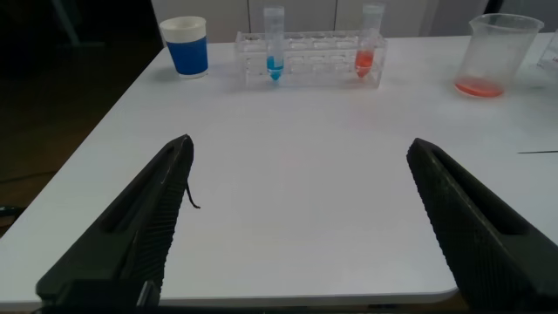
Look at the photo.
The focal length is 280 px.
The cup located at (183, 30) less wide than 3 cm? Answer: nope
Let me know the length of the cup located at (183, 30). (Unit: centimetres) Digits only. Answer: 11
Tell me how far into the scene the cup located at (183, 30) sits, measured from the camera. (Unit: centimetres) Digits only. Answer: 46
